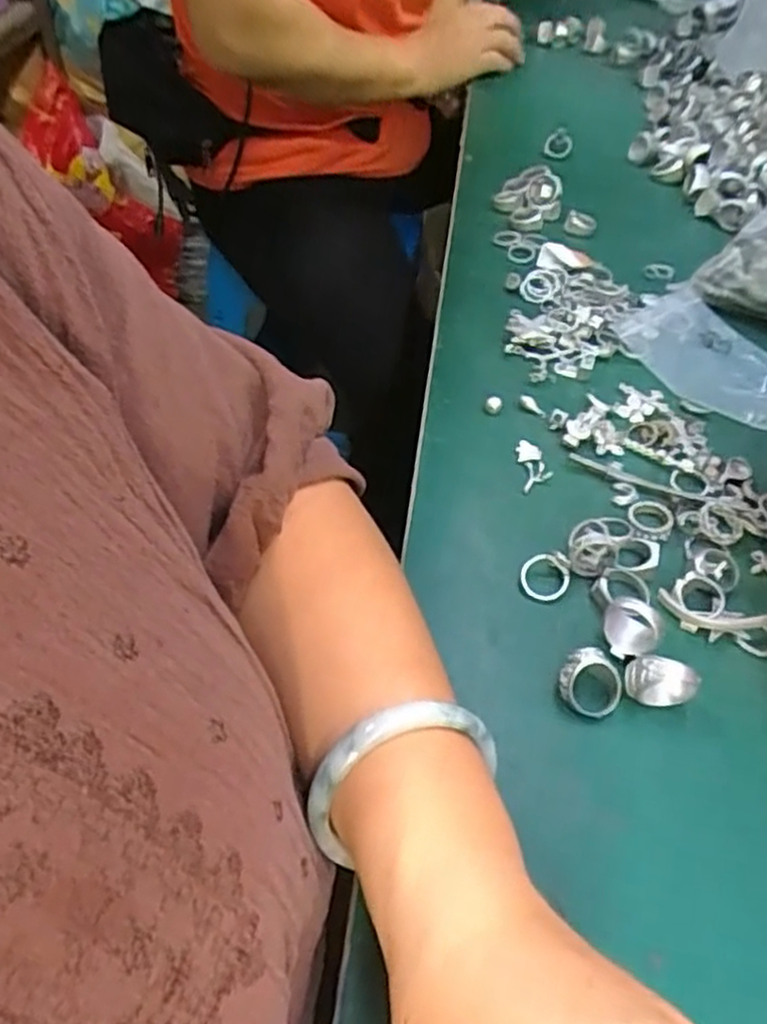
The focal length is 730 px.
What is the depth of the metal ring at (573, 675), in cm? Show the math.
Edges: (589, 646), (589, 719)
Physical span ≈ 3.1 cm
Span in pixels = 719 − 646 = 73 px
Distance from the camera = focal length × physical span / span in pixels = 730 × 3.1 / 73 = 31.0 cm
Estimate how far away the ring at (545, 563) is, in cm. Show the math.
Edges: (518, 578), (571, 578)
Physical span ≈ 2.6 cm
Span in pixels = 571 − 518 = 53 px
Distance from the camera = focal length × physical span / span in pixels = 730 × 2.6 / 53 = 35.8 cm
